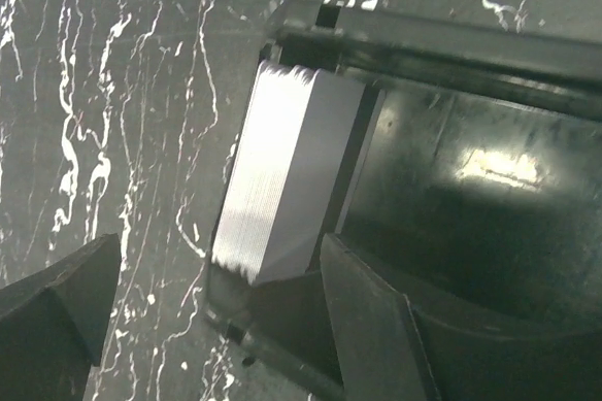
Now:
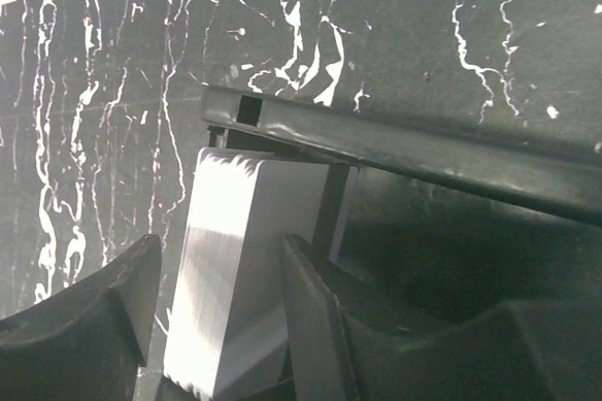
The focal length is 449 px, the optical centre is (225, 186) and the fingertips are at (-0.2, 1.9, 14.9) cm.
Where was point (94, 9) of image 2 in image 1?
out of view
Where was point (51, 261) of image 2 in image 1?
[72, 187]
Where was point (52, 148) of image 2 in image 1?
[77, 79]
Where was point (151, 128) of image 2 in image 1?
[185, 59]
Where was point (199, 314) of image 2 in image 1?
[249, 212]
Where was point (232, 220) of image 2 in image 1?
[285, 130]
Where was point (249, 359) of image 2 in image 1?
[291, 244]
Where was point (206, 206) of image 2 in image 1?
[264, 116]
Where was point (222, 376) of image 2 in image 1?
[267, 259]
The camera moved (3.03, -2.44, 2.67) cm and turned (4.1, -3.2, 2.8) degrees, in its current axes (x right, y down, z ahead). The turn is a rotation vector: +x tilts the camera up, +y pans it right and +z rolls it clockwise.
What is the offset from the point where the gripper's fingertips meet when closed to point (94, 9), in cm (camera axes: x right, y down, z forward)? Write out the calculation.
Match in image 1: out of view, so can't triangulate
Depth ≈ 29.1 cm
Right of the camera = (x - centre x) · depth / focal length = (94 - 225) · 29.1 / 449 = -8.5 cm
Down from the camera = (y - centre y) · depth / focal length = (9 - 186) · 29.1 / 449 = -11.5 cm
Offset = (right, down, depth) - fingertips = (-8.5, -11.5, 29.1) - (-0.2, 1.9, 14.9) = (-8.3, -13.4, 14.2) cm
If I closed now, would that point be between the fingertips? no
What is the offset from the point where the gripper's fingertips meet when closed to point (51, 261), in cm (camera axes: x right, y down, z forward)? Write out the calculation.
Match in image 1: (72, 187)
Lens distortion: small
Without the rotation = (72, 187) rotated by (-4.1, 3.2, -2.8) degrees = (100, 226)
Disparity in x = 100 - 51 = 49 px
Pixels from centre = 100 - 225 = -125 px
Depth = (focal length · move right - pixels from centre · move ahead) / disparity = (449 · 3.03 - (-125) · 2.67) / 49 = (1360.47 - (-333.75)) / 49 = 1694.22 / 49 = 34.6 cm
Right of the camera = (x - centre x) · depth / focal length = (51 - 225) · 34.6 / 449 = -13.4 cm
Down from the camera = (y - centre y) · depth / focal length = (261 - 186) · 34.6 / 449 = 5.8 cm
Offset = (right, down, depth) - fingertips = (-13.4, 5.8, 34.6) - (-0.2, 1.9, 14.9) = (-13.2, 3.9, 19.7) cm
If I closed now, would that point be between the fingertips? no
